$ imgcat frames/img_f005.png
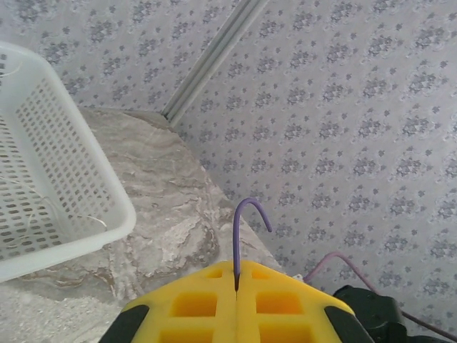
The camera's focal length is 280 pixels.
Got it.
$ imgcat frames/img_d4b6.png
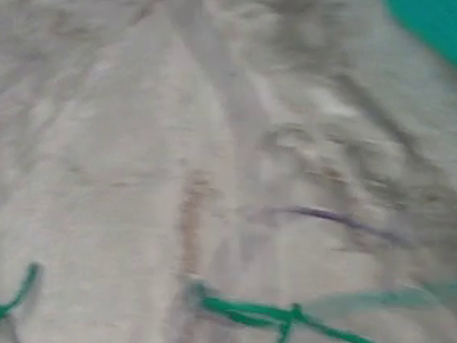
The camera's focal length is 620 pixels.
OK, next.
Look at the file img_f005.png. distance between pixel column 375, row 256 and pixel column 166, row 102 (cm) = 69
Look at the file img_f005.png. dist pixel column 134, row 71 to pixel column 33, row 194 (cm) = 37
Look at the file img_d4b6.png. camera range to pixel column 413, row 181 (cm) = 31
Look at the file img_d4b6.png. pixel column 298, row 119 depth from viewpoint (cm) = 36
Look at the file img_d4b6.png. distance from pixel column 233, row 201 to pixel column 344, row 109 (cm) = 9
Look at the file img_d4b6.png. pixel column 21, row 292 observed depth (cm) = 30
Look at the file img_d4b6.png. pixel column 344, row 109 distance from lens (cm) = 36
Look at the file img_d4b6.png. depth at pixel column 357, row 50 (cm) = 40
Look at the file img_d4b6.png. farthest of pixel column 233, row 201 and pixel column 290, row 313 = pixel column 233, row 201
